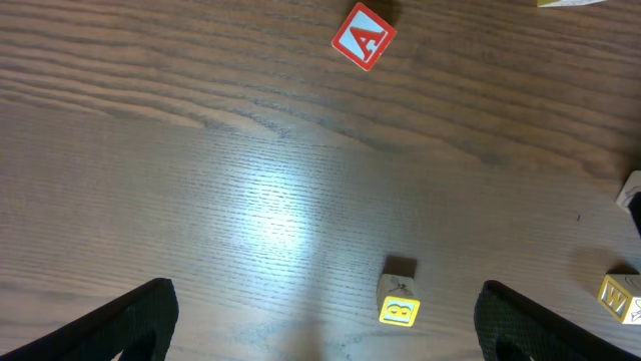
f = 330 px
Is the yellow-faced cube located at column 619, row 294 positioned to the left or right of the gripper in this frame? Right, I think.
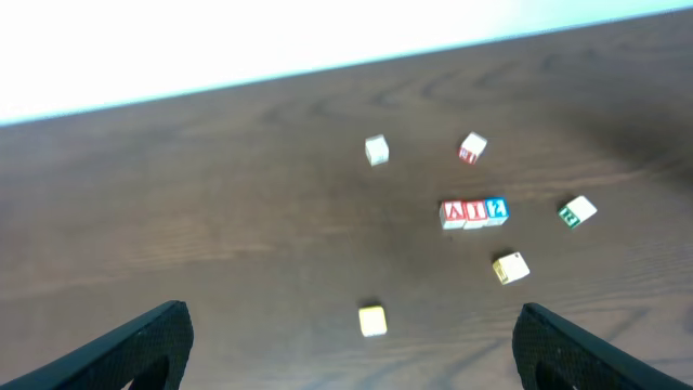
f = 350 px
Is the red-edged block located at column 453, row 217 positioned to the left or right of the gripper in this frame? Right, I think.
